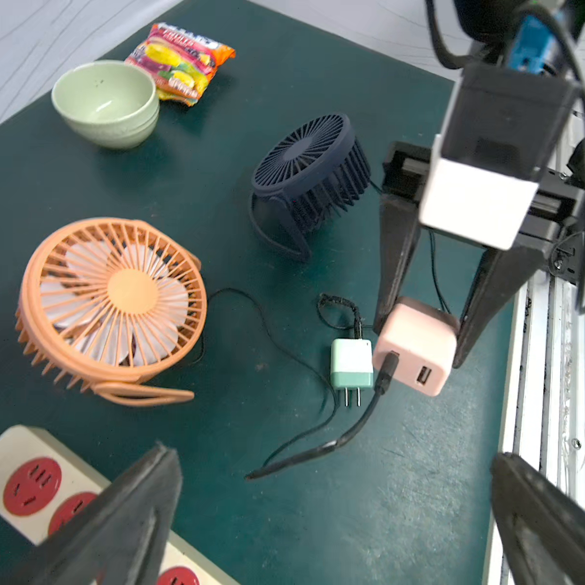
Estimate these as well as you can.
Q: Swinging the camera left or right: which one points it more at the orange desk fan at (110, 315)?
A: left
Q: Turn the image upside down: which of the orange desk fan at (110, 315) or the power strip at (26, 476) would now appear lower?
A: the orange desk fan
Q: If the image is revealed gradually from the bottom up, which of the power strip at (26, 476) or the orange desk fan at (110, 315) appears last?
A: the orange desk fan
